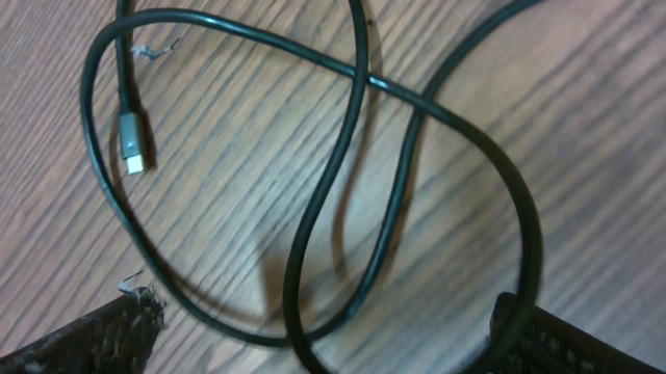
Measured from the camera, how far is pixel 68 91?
0.552 feet

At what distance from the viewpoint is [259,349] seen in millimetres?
142

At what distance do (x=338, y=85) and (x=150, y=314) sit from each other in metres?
0.10

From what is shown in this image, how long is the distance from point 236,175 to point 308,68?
54mm

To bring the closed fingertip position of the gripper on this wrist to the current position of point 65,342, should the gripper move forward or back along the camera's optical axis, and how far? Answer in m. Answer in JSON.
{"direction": "back", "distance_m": 0.031}

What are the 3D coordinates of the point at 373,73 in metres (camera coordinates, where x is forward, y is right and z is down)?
(0.132, 0.017, -0.044)

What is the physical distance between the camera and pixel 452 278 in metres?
0.12

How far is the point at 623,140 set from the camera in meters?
0.11

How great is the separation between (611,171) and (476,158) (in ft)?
0.14

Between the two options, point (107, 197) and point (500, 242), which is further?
point (107, 197)

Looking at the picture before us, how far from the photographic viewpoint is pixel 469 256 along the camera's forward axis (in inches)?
4.83

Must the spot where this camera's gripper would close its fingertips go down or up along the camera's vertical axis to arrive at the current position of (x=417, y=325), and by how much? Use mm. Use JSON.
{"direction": "down", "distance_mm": 18}

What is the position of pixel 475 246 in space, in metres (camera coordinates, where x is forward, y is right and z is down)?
(0.122, 0.053, 0.022)

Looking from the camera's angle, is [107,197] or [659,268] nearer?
[659,268]

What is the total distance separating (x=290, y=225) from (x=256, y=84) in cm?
6.2

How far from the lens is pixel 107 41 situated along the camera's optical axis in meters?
0.16

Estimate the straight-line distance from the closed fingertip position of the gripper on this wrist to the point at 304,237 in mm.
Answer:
42

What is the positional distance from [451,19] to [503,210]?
0.241 ft

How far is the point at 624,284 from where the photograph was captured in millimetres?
111

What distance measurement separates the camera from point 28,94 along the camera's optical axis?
0.571 ft

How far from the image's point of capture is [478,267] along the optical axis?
0.400 feet

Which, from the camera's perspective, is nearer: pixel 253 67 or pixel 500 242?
pixel 500 242

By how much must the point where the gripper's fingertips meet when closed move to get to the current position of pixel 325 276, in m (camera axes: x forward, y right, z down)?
(0.041, -0.002, 0.002)

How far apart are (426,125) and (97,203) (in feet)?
0.51

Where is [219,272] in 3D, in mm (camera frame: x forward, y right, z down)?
(147, -48, 38)
